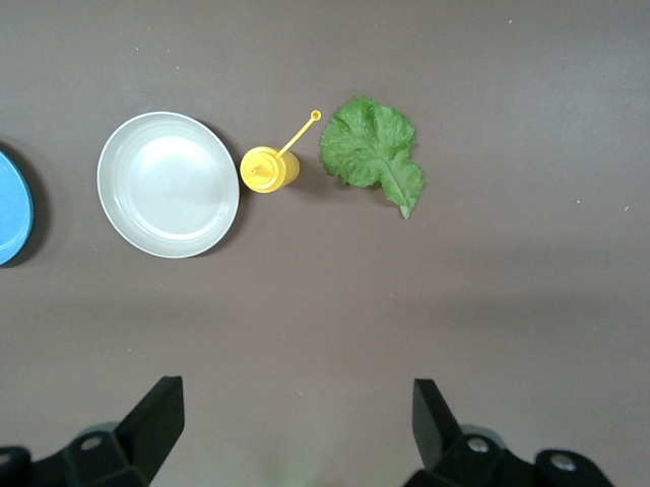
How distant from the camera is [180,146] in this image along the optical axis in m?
0.540

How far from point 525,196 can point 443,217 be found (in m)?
0.112

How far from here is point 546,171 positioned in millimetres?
518

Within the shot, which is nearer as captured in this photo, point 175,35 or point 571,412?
point 175,35

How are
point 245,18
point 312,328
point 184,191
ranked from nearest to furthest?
1. point 245,18
2. point 184,191
3. point 312,328

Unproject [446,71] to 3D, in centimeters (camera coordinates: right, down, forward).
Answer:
(15.2, -22.3, 50.0)

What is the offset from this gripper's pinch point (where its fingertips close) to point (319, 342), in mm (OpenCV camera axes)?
(-1, 88, 431)

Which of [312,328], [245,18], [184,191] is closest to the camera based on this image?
[245,18]

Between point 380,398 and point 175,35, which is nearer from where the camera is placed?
point 175,35

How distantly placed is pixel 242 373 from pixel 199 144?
1.154 ft

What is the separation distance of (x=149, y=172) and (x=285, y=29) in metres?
0.268

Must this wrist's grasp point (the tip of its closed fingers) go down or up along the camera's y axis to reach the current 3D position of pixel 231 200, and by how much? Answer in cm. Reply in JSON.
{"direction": "up", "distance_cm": 12.1}

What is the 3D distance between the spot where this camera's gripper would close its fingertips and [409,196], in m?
0.404

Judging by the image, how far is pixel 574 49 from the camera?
48.4 cm

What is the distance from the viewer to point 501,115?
50.7cm

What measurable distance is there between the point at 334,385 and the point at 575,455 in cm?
53.9

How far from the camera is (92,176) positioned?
56.3cm

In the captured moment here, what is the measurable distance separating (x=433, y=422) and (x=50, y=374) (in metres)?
0.733

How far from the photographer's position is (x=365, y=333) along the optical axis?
1.922ft

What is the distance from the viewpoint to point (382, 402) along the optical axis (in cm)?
60.9

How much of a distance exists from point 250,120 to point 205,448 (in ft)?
1.751

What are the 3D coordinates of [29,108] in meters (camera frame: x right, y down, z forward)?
(-0.418, -0.193, 0.548)

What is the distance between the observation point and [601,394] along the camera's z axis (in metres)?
0.581

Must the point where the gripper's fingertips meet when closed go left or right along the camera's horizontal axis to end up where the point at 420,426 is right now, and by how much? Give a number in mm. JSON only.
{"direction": "right", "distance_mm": 43}

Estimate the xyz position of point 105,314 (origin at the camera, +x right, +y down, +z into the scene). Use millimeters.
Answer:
(-347, 108, 610)

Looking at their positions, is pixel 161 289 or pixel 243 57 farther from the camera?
pixel 161 289

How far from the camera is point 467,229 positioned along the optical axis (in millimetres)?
542
